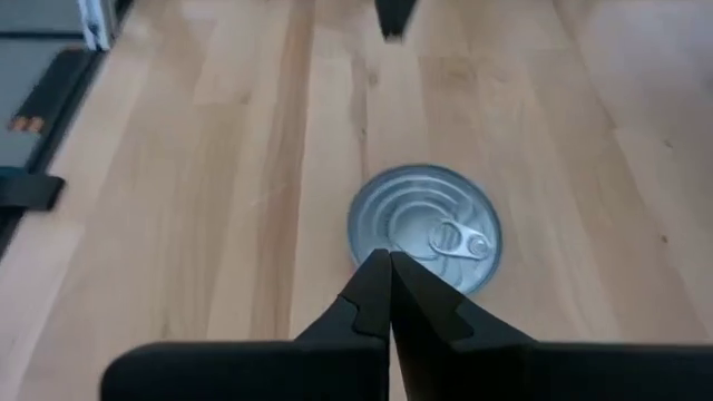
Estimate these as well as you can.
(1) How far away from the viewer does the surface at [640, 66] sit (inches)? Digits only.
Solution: 12.3
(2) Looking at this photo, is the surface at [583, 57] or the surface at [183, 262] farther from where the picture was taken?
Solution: surface at [583, 57]
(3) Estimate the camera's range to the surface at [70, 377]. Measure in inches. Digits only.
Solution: 7.5
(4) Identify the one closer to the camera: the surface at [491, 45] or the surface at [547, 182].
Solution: surface at [547, 182]
